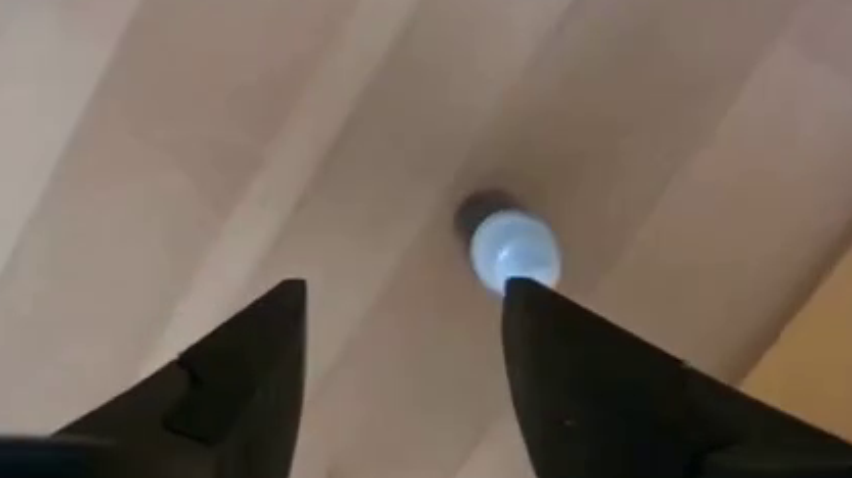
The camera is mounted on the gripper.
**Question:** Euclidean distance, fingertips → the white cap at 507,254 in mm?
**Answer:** 43 mm.

